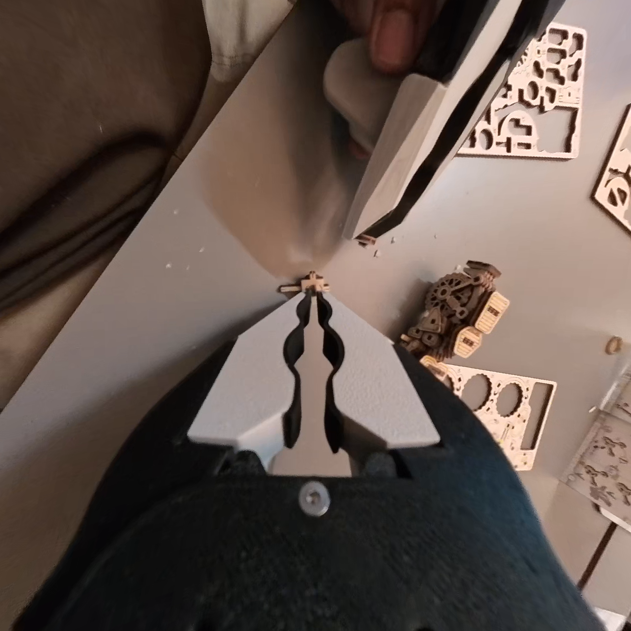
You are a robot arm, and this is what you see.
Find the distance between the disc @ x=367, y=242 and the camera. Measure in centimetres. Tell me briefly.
Estimated at 13.9 centimetres.
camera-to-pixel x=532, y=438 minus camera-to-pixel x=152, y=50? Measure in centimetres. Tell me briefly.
About 12.6 centimetres.
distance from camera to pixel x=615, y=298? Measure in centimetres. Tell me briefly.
26.8 centimetres, roughly.
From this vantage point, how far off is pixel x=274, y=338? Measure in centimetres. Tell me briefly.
Estimated at 9.6 centimetres.
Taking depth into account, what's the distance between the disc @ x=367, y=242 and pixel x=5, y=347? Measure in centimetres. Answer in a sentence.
I'd say 18.4 centimetres.
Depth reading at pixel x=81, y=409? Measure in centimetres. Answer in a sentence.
It's about 13.7 centimetres away.
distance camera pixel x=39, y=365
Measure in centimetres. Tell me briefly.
Roughly 12.9 centimetres from the viewpoint.
